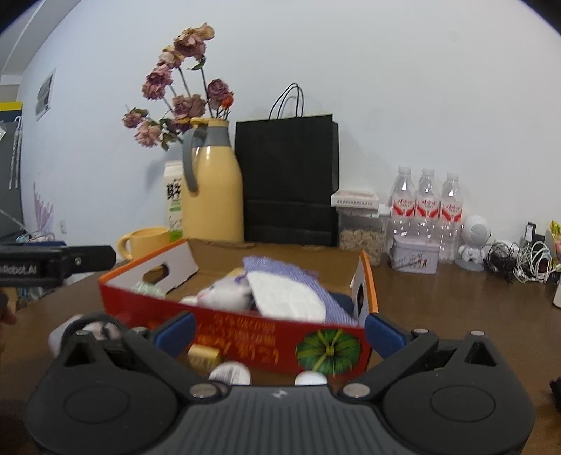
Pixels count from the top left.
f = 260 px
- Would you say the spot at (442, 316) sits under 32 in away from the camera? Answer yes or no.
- Yes.
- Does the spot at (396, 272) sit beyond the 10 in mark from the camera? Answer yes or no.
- Yes.
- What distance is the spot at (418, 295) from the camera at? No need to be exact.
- 16 in.
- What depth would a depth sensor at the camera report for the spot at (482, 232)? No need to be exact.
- 19 in.
